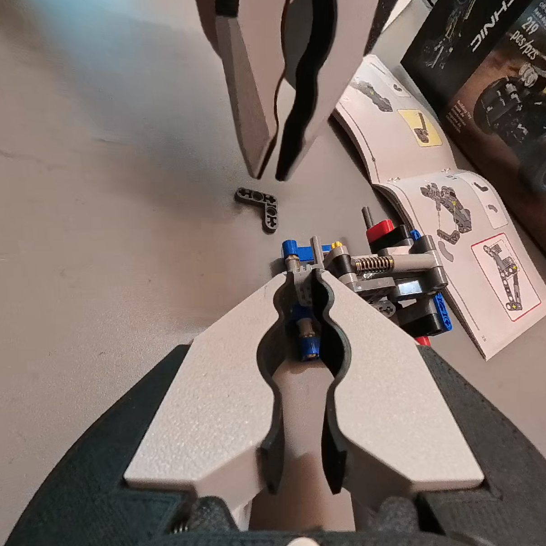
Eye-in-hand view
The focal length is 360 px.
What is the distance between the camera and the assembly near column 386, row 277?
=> 149 millimetres.
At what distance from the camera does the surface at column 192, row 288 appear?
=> 169 millimetres.
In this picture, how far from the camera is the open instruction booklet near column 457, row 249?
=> 240 millimetres.
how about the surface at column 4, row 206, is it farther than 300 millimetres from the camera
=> Nope.
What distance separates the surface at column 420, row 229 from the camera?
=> 233 millimetres.
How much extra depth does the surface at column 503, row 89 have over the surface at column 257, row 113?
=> 116 millimetres.
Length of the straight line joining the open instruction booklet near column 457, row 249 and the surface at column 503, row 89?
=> 139 millimetres.
